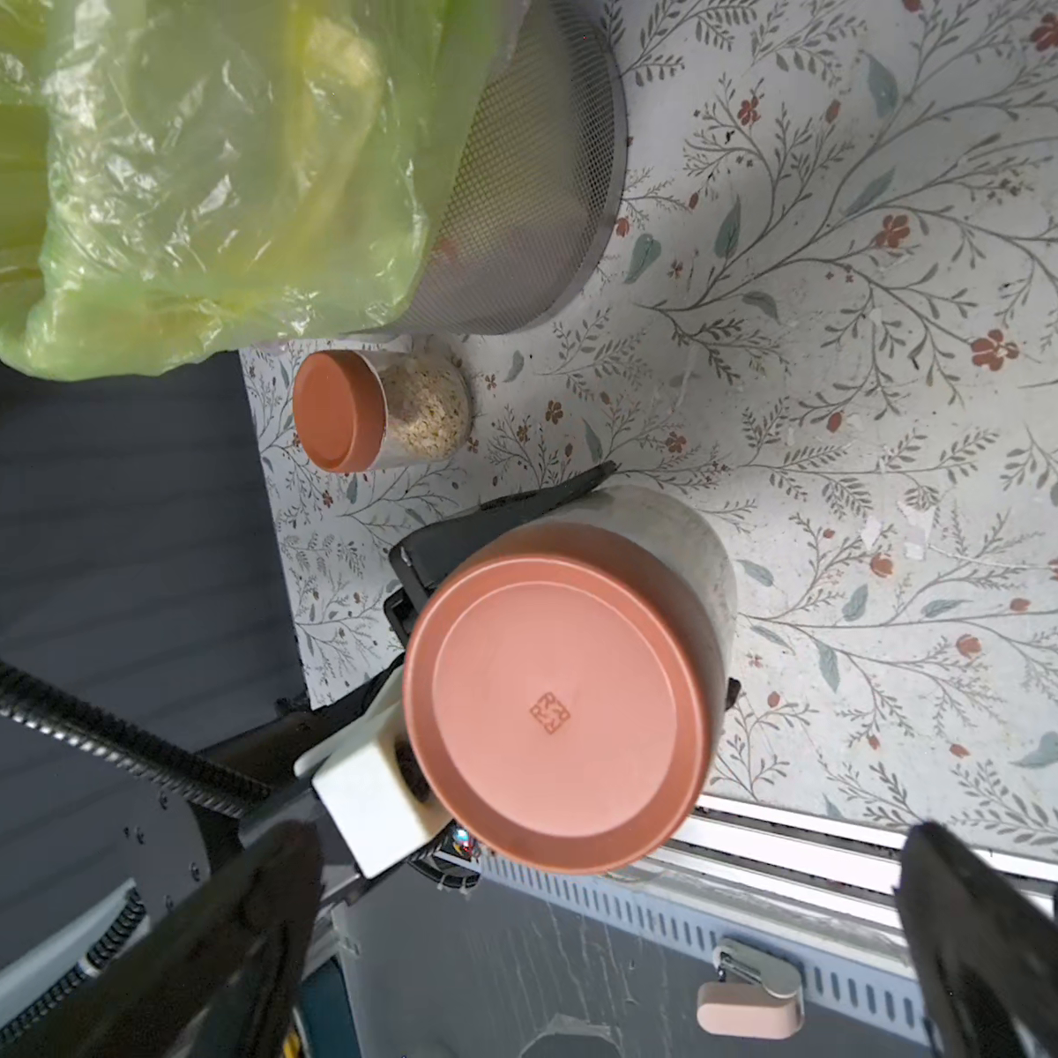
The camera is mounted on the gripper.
Q1. if the fingers only open to 17 centimeters, is the terracotta lid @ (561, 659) too wide for them?
a. No
b. Yes
A1. a

Q2. If the gripper picked up the jar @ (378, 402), would it bring it closer to the camera or farther from the camera to place it at the terracotta lid?
a. farther
b. closer
A2. b

Q3. In the frame, is the terracotta lid to the right or to the left of the jar?
a. right
b. left
A3. a

Q4. Which way, up or down in the image, would the terracotta lid have to slide to end up at the jar?
a. up
b. down
A4. a

